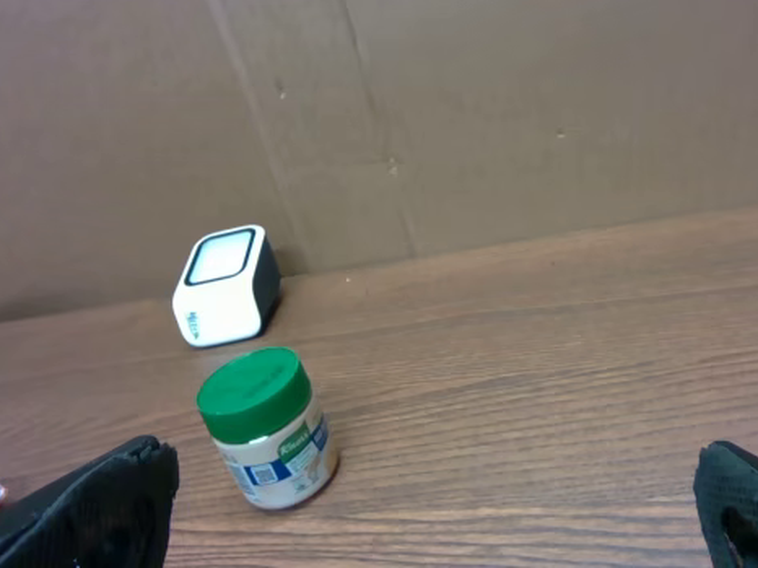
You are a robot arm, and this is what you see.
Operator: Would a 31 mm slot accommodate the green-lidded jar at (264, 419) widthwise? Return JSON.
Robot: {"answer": false}
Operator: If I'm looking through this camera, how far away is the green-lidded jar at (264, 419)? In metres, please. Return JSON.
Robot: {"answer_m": 0.305}
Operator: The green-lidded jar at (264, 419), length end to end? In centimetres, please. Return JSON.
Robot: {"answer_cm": 9.9}
